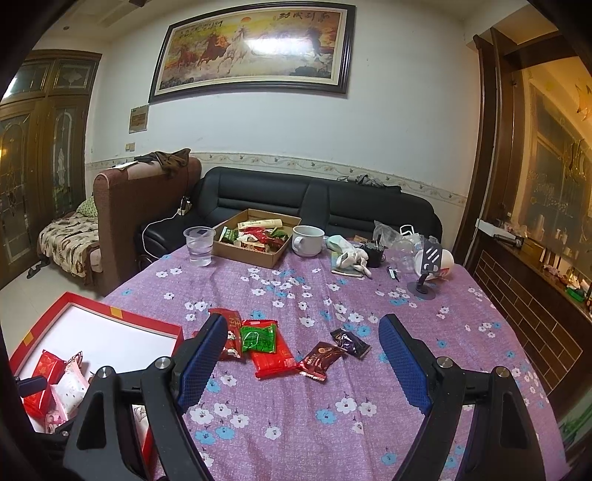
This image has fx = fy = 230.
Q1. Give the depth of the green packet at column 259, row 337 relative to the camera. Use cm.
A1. 29 cm

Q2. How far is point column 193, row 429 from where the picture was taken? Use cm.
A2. 17 cm

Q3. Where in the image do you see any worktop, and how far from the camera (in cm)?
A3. column 370, row 389, 26 cm

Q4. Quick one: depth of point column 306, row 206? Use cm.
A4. 151 cm

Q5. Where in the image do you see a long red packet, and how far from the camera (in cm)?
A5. column 274, row 361, 27 cm

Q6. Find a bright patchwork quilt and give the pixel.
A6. There isn't a bright patchwork quilt in this view.

